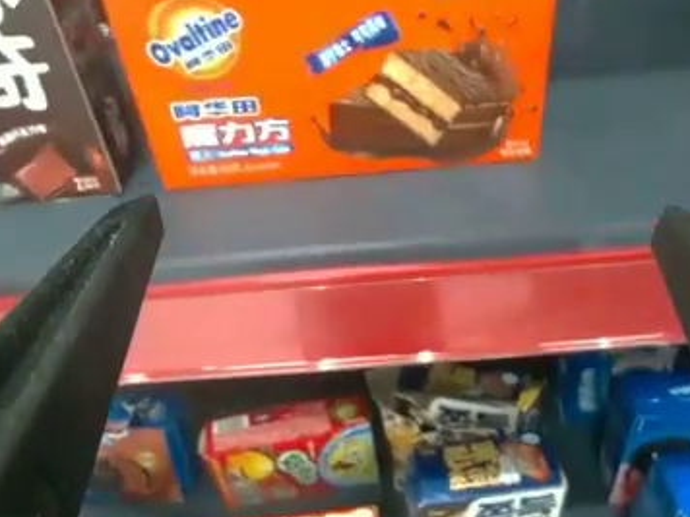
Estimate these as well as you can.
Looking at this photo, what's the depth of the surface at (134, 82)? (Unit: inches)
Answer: 10.6 inches
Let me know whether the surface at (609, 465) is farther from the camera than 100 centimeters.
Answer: no
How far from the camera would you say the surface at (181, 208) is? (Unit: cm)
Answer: 28.9 centimeters
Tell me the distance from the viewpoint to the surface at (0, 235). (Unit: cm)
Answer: 28.5 centimeters
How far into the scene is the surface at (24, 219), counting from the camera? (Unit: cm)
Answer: 29.2 centimeters
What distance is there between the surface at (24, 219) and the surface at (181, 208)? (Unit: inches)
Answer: 2.9 inches
